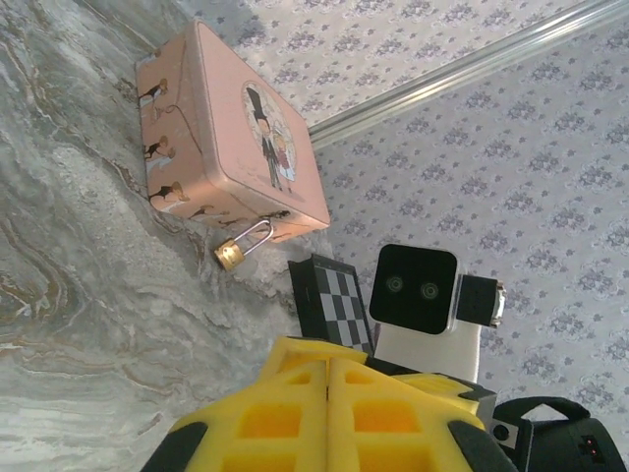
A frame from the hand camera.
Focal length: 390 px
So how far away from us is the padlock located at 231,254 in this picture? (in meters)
Estimated at 0.420 meters.

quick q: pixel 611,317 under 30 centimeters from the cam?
No.

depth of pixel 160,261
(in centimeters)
Roughly 34.9 centimeters from the viewpoint.

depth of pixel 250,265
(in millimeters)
The depth is 483 millimeters.

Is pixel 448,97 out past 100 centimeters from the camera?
No.

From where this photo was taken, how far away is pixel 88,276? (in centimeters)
Looks like 28.1 centimeters.

